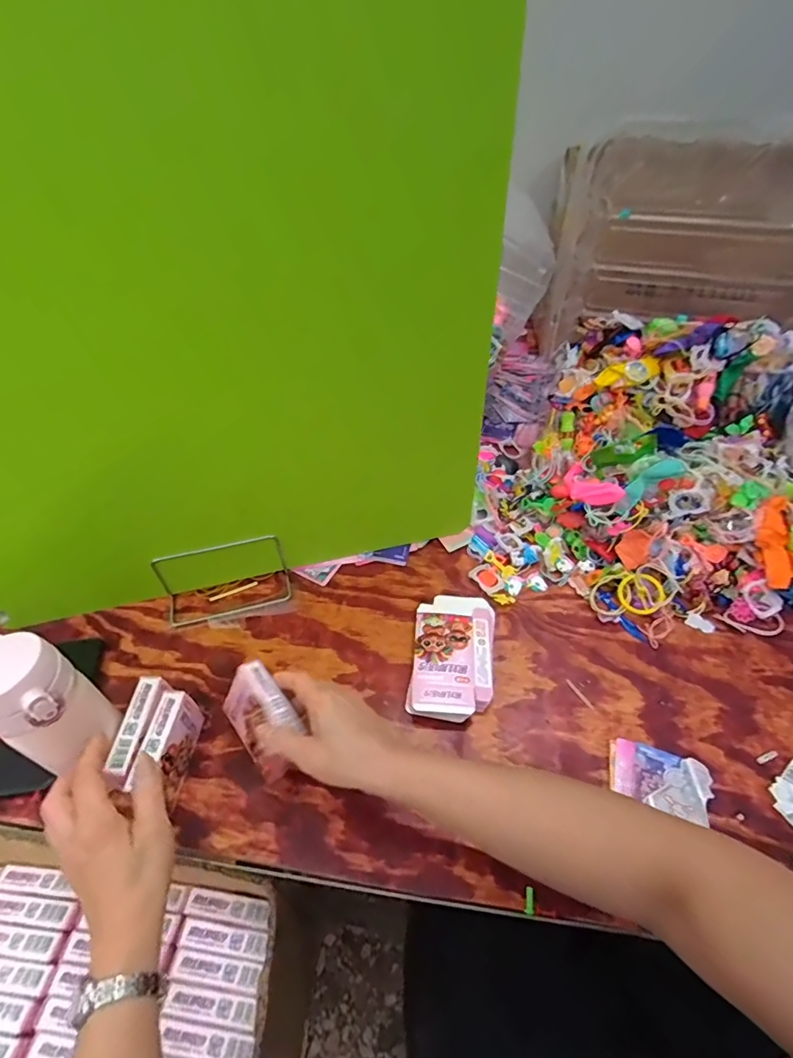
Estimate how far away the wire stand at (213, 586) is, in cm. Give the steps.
Edge pixels: (165, 593), (287, 568)
Real span ~ 15.3 cm
Span in pixels = sqrt((287 - 165)**2 + (593 - 568)**2) = 125 px
Focal length ~ 490 px
Depth = focal length * real span / span in pixels = 490 * 15.3 / 125 = 60.0 cm
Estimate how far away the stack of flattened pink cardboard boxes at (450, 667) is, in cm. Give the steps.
Edge pixels: (450, 596), (450, 722)
Real span ~ 14.3 cm
Span in pixels = 722 - 596 = 126 px
Depth = focal length * real span / span in pixels = 490 * 14.3 / 126 = 55.6 cm
